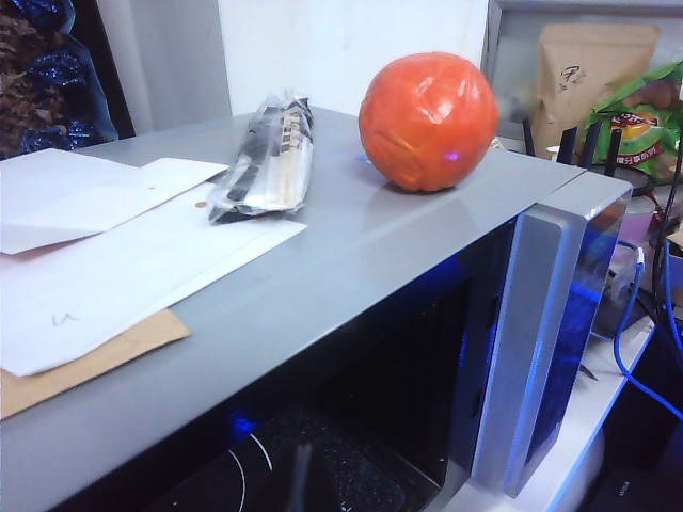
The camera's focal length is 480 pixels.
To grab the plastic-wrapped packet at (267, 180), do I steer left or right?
The plastic-wrapped packet at (267, 180) lies to the gripper's left.
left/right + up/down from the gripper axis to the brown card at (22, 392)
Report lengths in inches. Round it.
The sideways and vertical offset from the gripper's axis to the brown card at (22, 392) is 3 in to the left and 1 in down.
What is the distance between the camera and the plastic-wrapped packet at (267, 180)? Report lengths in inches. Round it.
The plastic-wrapped packet at (267, 180) lies at roughly 11 in from the camera.
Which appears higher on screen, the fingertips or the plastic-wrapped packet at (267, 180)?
In the camera image, the plastic-wrapped packet at (267, 180) appears higher than the fingertips.
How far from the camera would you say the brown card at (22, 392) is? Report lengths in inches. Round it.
In this image, the depth of the brown card at (22, 392) is roughly 6 in.
